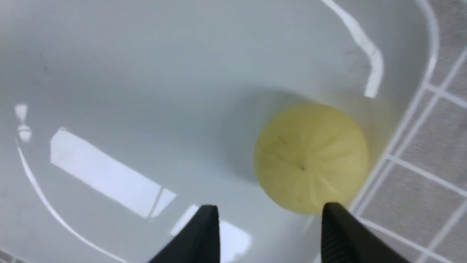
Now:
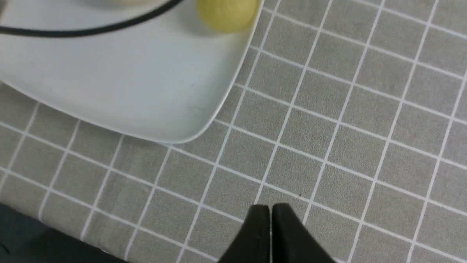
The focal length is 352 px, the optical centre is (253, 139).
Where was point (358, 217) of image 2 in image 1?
out of view
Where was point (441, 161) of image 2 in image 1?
out of view
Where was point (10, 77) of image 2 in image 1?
out of view
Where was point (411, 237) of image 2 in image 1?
out of view
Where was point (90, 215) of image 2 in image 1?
out of view
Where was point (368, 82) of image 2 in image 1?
out of view
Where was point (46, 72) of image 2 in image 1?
[23, 217]
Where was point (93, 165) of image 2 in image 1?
out of view
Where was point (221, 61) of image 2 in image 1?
[295, 233]
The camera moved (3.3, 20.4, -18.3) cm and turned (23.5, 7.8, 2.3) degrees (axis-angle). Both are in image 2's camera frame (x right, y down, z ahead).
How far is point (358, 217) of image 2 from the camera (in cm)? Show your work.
In image 1: out of view, so can't triangulate
Estimated depth ≈ 32.1 cm
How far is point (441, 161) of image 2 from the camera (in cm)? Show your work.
In image 1: out of view, so can't triangulate
Estimated depth ≈ 32.7 cm
